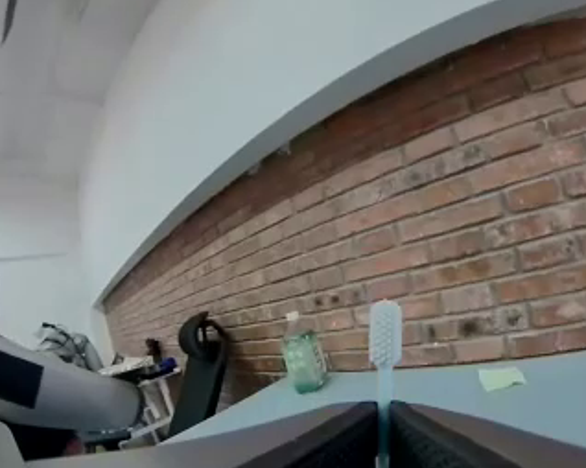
Is the spot at 308,35 nearer to the camera than the spot at 157,317, or the other way round?
Answer:
The spot at 308,35
Which lies at a shorter distance from the camera: the spot at 177,352 or the spot at 299,362?
Answer:
The spot at 299,362
depth of the spot at 352,397
Answer:
Approximately 0.556 meters
hey which is further back, the spot at 212,214 or the spot at 472,247
Answer:
The spot at 212,214
How far off is the spot at 157,317 from the spot at 212,214?
Answer:
Approximately 1.056 meters
